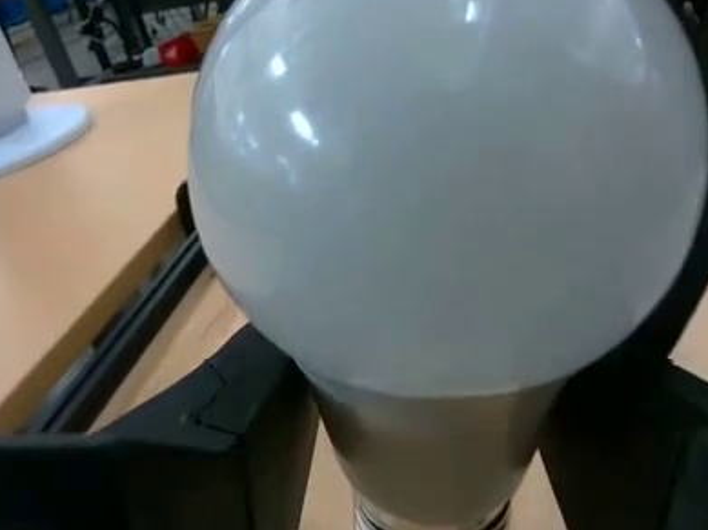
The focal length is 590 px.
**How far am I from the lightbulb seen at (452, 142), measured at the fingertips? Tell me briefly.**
Looks like 0.065 meters.

